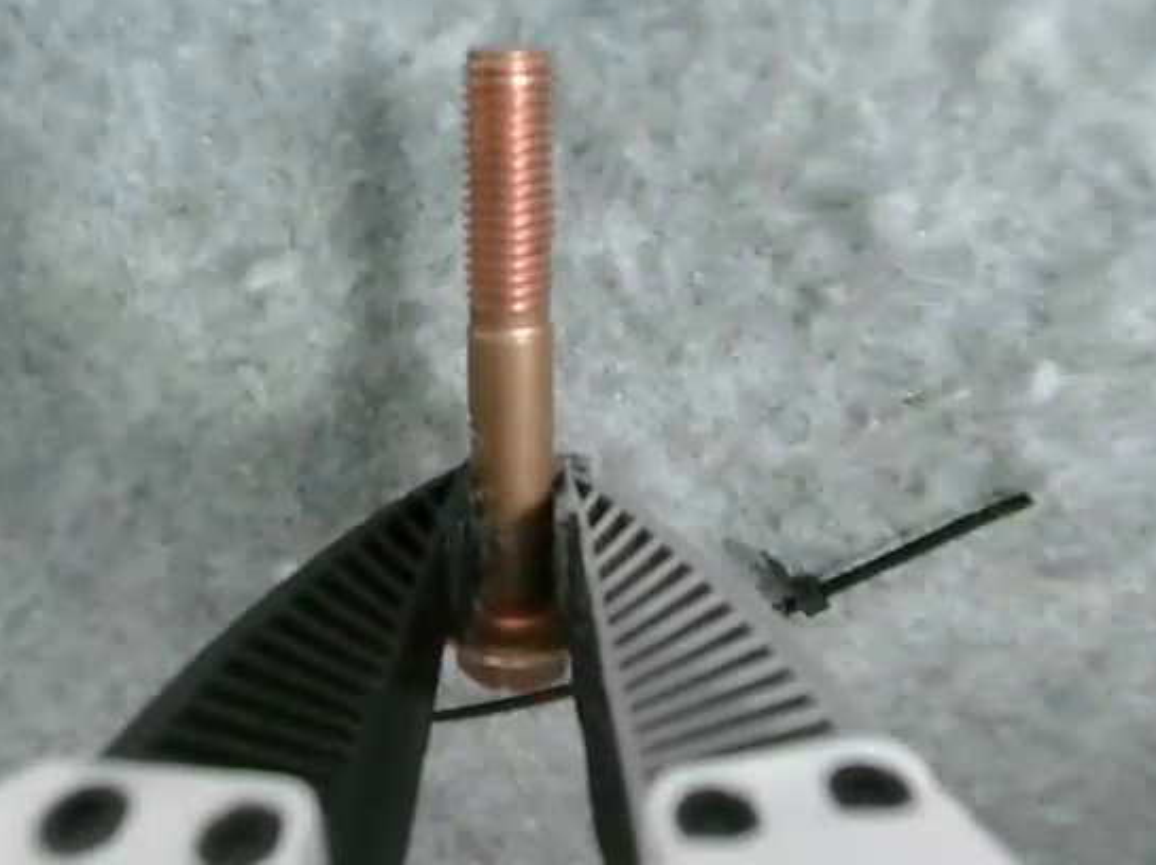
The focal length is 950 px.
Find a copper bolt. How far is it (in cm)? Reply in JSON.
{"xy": [514, 647], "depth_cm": 11.5}
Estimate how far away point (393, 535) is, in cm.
11.2
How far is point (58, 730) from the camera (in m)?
0.18
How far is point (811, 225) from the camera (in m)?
0.12
